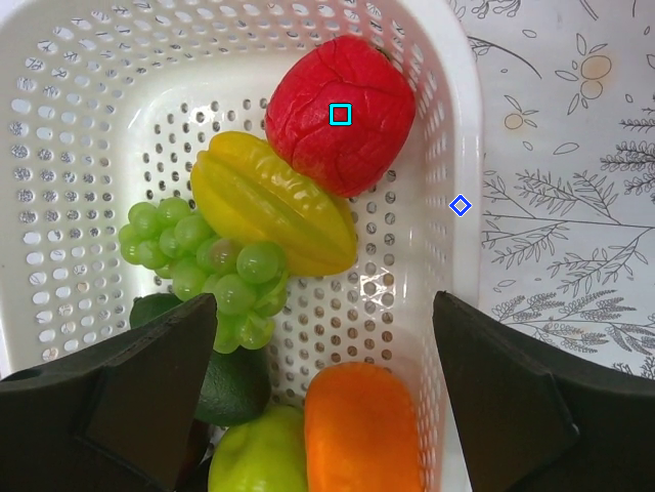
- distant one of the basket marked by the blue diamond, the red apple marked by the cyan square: the red apple
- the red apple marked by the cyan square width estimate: 6 cm
